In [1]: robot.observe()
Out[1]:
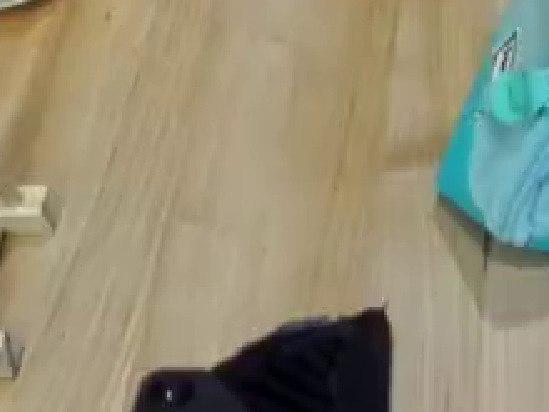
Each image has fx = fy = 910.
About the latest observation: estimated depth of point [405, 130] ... 394 mm
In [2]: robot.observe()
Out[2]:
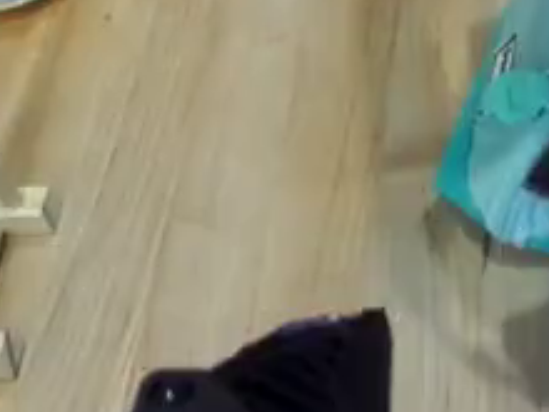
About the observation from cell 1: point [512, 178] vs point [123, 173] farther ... Point [123, 173]
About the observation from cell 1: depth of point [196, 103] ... 431 mm
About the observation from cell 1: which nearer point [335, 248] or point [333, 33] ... Point [335, 248]
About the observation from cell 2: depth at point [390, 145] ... 392 mm
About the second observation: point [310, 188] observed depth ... 390 mm
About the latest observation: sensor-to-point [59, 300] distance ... 391 mm
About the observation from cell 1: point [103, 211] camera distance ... 411 mm
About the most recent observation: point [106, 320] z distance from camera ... 381 mm
